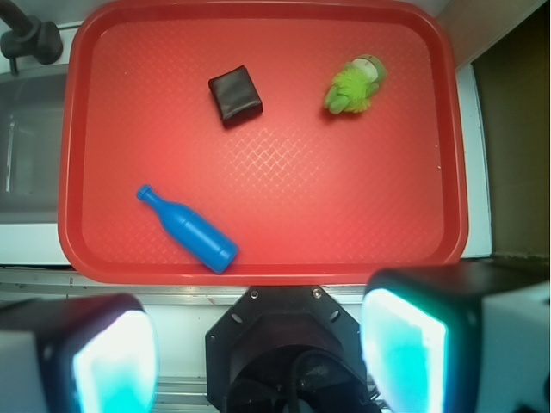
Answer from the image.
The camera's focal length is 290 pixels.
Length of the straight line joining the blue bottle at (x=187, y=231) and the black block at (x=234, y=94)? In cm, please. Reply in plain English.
Around 14 centimeters.
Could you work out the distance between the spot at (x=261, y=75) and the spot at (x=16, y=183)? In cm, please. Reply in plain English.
It comes to 29 centimeters.
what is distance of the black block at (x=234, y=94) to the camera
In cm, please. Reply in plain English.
About 28 centimeters.
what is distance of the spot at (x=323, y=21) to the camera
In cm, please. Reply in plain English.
Approximately 30 centimeters.
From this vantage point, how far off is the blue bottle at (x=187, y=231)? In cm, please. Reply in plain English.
It's roughly 27 centimeters from the lens.
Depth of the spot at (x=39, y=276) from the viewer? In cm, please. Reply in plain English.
Approximately 28 centimeters.
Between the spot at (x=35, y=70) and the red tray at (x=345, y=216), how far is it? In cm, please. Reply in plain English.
Around 38 centimeters, point to point.
